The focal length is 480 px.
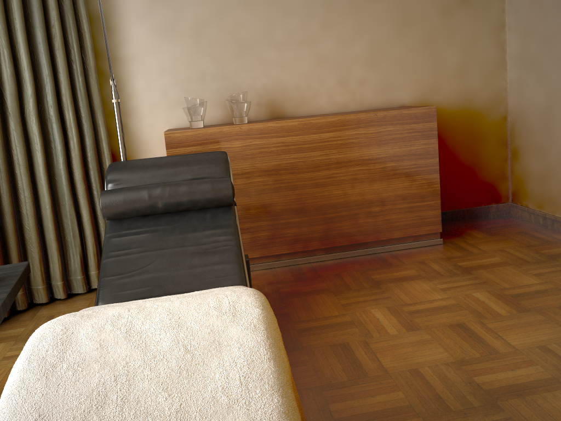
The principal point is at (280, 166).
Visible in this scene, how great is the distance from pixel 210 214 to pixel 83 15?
5.04 ft

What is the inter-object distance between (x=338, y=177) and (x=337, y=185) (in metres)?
0.05

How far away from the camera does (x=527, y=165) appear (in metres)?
3.44

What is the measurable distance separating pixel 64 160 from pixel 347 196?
1.66m

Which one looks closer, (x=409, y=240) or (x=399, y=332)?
(x=399, y=332)

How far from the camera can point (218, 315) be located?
120cm

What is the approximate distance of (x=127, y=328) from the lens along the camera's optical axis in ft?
3.85

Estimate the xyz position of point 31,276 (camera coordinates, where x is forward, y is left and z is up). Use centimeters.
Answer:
(268, 138, -60)

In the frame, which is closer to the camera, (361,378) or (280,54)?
(361,378)

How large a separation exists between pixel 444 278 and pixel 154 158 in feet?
5.36

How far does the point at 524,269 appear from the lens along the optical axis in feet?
8.55

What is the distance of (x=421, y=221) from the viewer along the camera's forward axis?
3100mm

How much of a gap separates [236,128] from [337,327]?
4.17 feet

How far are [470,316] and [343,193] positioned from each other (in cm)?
108

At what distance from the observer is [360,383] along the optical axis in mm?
1717

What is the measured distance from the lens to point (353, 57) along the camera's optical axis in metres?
3.35

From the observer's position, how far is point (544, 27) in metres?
3.13

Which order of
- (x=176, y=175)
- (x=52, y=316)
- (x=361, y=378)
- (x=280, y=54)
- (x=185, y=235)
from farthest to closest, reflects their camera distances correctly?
1. (x=280, y=54)
2. (x=52, y=316)
3. (x=176, y=175)
4. (x=185, y=235)
5. (x=361, y=378)

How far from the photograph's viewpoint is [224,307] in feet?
4.05

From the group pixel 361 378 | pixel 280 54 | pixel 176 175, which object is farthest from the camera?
pixel 280 54

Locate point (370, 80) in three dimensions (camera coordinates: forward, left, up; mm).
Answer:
(3389, -631, 606)

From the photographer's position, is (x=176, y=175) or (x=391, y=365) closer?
(x=391, y=365)

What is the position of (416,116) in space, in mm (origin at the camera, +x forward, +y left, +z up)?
(3009, -843, 313)
